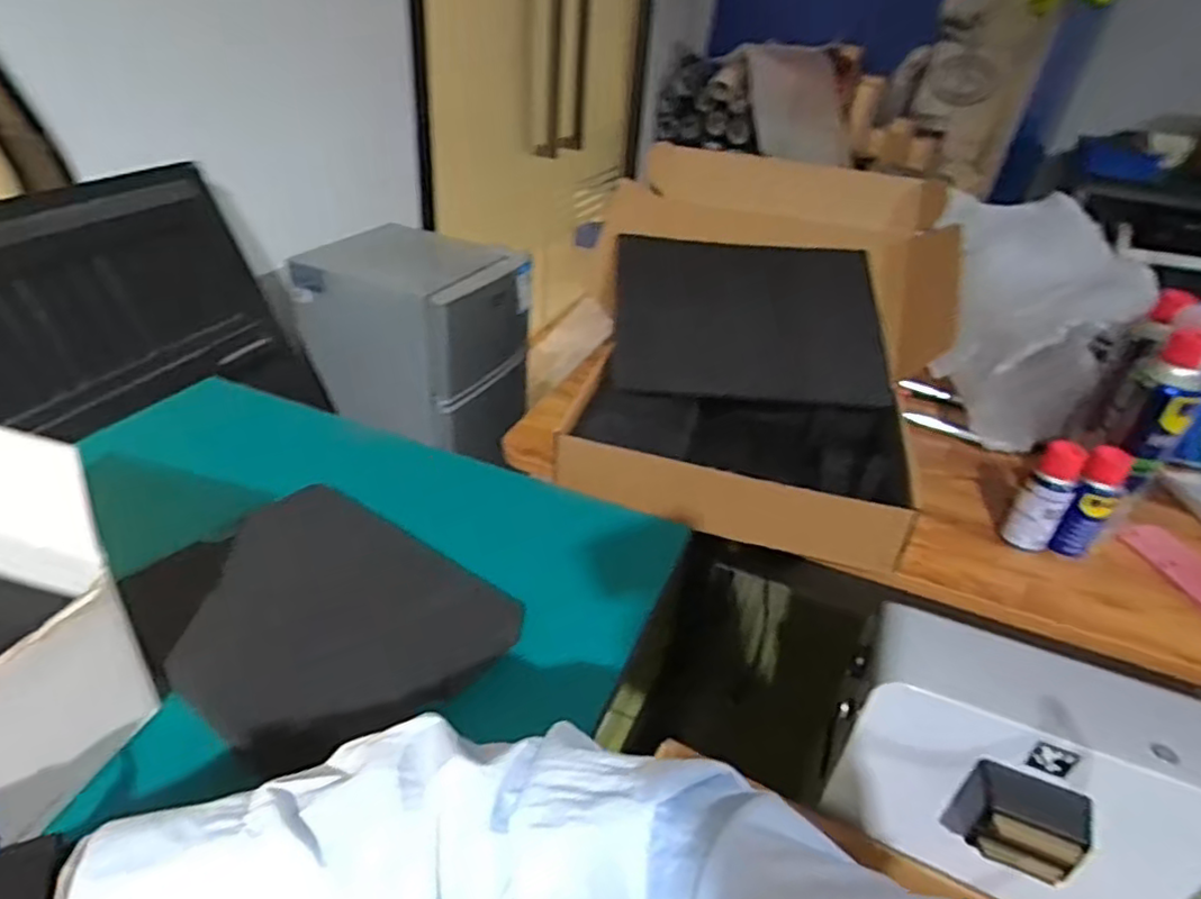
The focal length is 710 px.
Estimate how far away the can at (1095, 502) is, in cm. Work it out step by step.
Endpoints: (1118, 447), (1067, 557)
Actual size ≈ 12.4 cm
Apparent size = √((1118 - 1067)² + (557 - 447)²) = 121 px
Distance from the camera = focal length · actual size / apparent size = 710 · 12.4 / 121 = 72.8 cm
